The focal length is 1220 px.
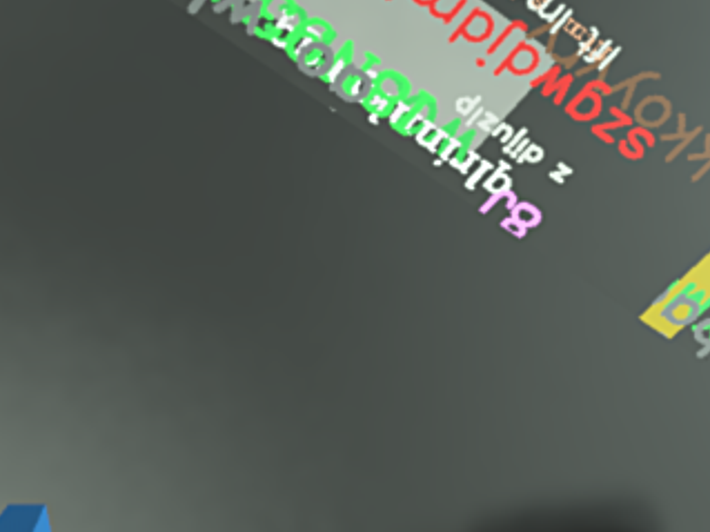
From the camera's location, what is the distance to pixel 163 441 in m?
0.25

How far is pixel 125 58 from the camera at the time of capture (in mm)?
203

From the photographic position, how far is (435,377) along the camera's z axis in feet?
0.77

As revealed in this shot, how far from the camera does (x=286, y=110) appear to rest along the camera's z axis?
206 millimetres

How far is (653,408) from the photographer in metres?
0.24

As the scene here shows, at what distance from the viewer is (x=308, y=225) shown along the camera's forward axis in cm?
21.9

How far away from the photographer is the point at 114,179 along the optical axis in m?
0.22

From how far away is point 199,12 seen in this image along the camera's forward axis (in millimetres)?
170

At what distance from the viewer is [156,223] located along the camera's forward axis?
22.1 cm
